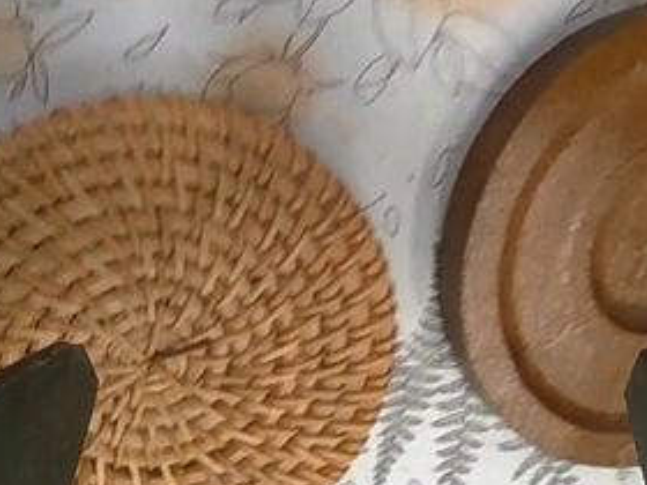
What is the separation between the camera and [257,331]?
17.6 cm

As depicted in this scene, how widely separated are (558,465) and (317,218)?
0.097 meters

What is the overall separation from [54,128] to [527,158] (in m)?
0.090

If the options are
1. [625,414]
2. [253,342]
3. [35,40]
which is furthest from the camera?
[625,414]

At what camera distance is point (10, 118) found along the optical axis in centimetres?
15.7

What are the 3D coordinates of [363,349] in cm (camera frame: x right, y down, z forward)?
(0.8, 2.2, 18.4)

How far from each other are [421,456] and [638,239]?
7.0 cm

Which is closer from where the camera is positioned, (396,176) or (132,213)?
(132,213)

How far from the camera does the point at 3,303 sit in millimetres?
160

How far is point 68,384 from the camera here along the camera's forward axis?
0.143m

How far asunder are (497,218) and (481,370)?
3.4 centimetres

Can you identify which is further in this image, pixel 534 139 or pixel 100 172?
pixel 534 139

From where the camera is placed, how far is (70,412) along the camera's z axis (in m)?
0.145

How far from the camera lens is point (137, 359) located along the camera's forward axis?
0.170 meters

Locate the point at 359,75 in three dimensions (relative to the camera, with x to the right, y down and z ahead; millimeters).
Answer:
(7, -32, 174)

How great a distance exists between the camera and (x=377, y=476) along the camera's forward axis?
0.204 m

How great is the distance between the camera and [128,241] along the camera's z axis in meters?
0.164

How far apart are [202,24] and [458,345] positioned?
0.086m

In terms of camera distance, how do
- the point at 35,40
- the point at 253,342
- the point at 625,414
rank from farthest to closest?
the point at 625,414 → the point at 253,342 → the point at 35,40

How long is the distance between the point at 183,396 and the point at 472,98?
8.3 centimetres

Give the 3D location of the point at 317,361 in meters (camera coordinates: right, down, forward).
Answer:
(-0.001, 0.024, 0.181)

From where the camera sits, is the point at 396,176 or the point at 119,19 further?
the point at 396,176

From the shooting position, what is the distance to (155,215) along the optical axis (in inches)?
6.47
